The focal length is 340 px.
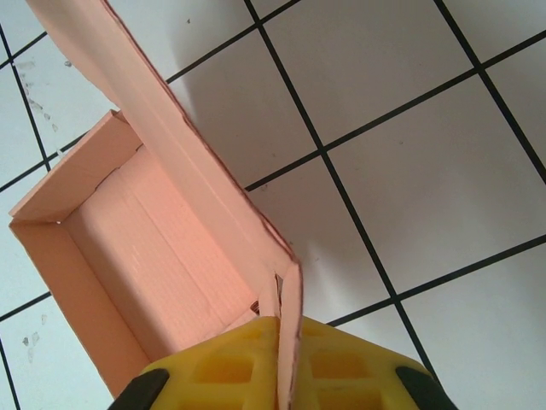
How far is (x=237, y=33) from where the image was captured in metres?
0.233

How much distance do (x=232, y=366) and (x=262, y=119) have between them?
0.180m

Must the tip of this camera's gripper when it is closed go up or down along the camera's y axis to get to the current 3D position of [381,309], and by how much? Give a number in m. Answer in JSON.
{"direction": "down", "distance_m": 0.025}

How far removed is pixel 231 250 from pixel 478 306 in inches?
5.77

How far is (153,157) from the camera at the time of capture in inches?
9.40

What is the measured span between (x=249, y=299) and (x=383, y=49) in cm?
17.9

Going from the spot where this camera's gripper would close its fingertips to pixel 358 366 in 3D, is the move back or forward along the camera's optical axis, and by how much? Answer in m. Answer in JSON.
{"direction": "back", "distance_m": 0.025}

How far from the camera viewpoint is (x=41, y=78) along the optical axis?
0.911 feet

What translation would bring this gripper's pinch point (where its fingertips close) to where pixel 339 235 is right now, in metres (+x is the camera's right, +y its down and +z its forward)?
(0.039, -0.018, 0.115)

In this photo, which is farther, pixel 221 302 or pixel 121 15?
pixel 121 15

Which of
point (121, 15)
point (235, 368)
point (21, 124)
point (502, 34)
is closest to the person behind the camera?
point (235, 368)

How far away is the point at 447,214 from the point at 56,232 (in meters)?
0.271

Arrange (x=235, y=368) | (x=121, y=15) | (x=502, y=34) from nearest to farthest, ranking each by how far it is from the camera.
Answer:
1. (x=235, y=368)
2. (x=502, y=34)
3. (x=121, y=15)

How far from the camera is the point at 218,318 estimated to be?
224 mm

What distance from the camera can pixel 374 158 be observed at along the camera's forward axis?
205 millimetres

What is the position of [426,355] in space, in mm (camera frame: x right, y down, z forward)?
(88, 84, 191)

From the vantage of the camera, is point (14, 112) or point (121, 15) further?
point (14, 112)

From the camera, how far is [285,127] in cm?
22.0

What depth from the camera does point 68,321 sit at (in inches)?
8.56

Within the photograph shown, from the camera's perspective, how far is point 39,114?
0.906ft

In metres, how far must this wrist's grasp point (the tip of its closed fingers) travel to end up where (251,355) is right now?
0.025

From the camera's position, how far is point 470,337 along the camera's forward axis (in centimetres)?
18.6

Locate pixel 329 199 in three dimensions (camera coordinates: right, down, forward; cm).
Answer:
(3.6, -0.6, 21.1)

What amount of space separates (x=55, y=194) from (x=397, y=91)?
23.6 cm

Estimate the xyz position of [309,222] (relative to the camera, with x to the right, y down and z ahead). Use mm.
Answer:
(23, 9, 213)

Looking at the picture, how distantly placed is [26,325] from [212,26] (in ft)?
0.895

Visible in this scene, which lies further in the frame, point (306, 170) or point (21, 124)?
point (21, 124)
